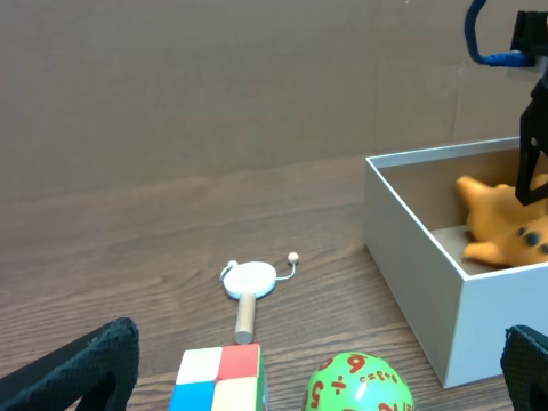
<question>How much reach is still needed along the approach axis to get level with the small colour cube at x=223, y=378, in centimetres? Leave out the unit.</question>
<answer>8.3</answer>
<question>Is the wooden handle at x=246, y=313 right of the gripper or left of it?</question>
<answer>left</answer>
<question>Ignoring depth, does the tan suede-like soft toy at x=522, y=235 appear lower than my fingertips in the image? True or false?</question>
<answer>False</answer>
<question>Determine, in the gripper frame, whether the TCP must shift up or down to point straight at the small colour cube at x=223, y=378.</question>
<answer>down</answer>
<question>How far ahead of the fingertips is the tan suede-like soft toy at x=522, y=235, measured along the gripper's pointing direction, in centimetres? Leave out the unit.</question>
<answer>20.5</answer>
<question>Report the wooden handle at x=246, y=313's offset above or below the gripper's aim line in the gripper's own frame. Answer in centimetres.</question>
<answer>down: 14.6</answer>
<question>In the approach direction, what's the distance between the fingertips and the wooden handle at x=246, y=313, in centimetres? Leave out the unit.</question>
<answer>17.1</answer>
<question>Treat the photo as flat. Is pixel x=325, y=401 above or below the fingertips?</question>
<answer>Below</answer>
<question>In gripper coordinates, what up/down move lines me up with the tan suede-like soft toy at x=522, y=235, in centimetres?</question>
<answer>down: 9.1</answer>
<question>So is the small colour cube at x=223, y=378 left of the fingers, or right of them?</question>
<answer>left</answer>
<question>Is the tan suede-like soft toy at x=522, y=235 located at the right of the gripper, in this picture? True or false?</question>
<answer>True</answer>
